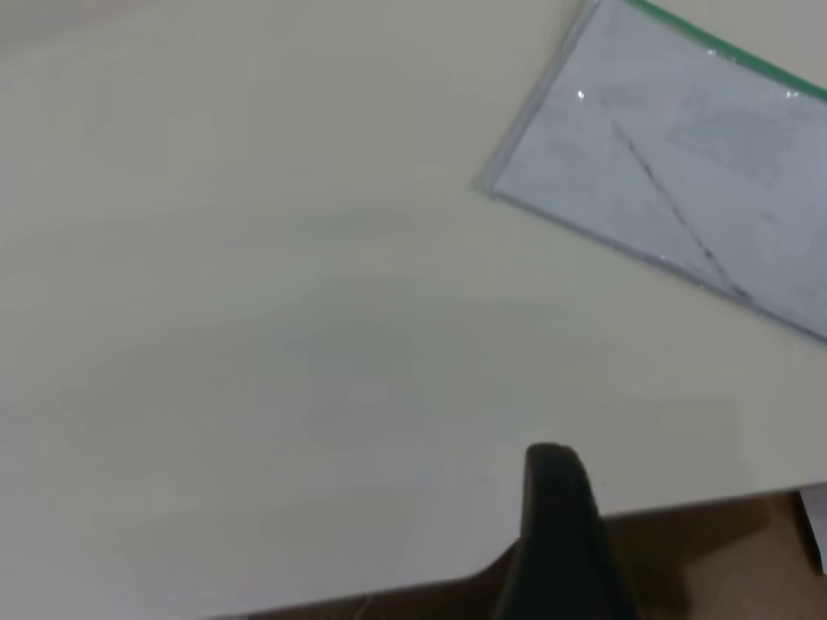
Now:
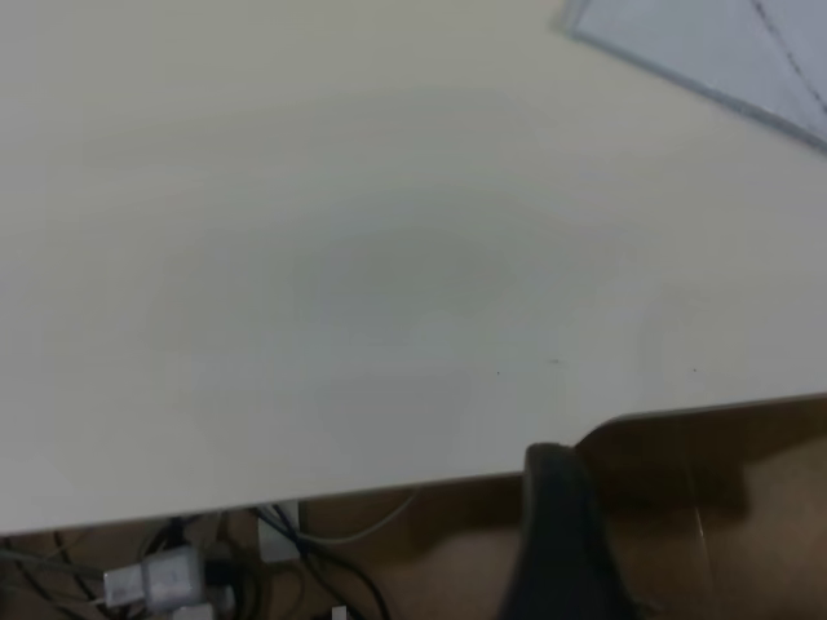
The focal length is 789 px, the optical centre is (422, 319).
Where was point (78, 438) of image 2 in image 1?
[46, 563]
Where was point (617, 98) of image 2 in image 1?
[531, 246]
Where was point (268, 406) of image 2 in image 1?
[223, 527]
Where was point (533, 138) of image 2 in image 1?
[460, 280]
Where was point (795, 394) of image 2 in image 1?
[692, 504]
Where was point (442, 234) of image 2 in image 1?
[382, 365]
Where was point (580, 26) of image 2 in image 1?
[497, 185]
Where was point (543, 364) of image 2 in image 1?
[473, 482]
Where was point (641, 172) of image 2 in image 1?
[554, 309]
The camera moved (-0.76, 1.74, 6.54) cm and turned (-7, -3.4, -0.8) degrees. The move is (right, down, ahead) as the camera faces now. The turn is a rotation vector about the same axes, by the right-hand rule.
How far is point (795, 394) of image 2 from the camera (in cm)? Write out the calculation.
Same point in image 1: (692, 504)
Lens distortion: small
Corrected for the turn = (692, 504) rotated by (7, 3.4, 0.8) degrees = (737, 412)
Parallax in x = 737 - 795 = -58 px
Pixels from centre = 737 - 422 = 315 px
Depth = (focal length * move right - pixels from centre * move ahead) / parallax = (789 * (-0.76) - 315 * 6.54) / (-58) = (-599.64 - 2060.1) / (-58) = -2659.74 / (-58) = 45.9 cm
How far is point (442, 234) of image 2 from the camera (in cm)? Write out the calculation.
Same point in image 1: (382, 365)
Lens distortion: small
Corrected for the turn = (382, 365) rotated by (7, 3.4, 0.8) degrees = (429, 268)
Parallax in y = 268 - 234 = 34 px
Pixels from centre = 268 - 319 = -51 px
Depth = (focal length * move down - pixels from centre * move ahead) / parallax = (789 * 1.74 - (-51) * 6.54) / 34 = (1372.86 - (-333.54)) / 34 = 1706.4 / 34 = 50.2 cm
